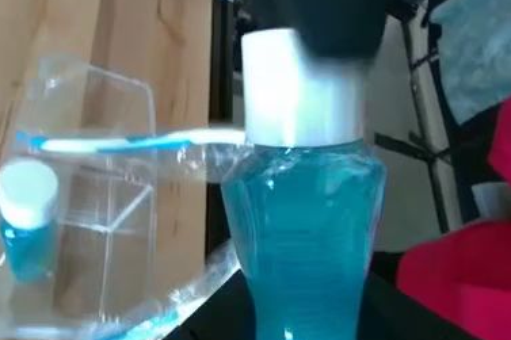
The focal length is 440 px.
Edge to edge, the white cap seen at (301,91) spans 22 mm.
The vector from the blue mouthwash bottle seen at (301,191) to the white cap seen at (301,91) has a length of 18 mm.
The scene depth at the white cap seen at (301,91) is 76 mm.
The distance from the camera to the blue mouthwash bottle seen at (301,191) is 79 mm.
